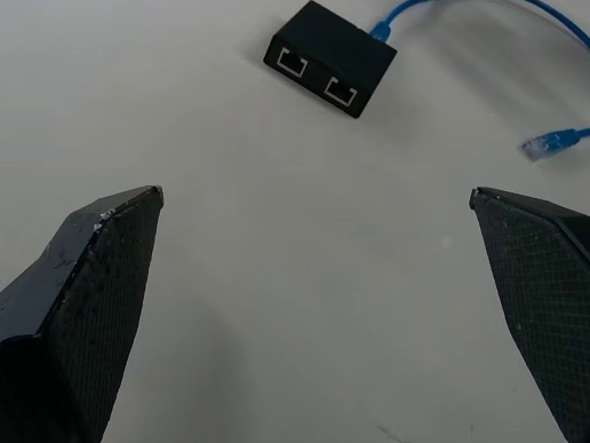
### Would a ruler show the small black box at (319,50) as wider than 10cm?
no

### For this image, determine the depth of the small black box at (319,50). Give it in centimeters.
about 20.4cm

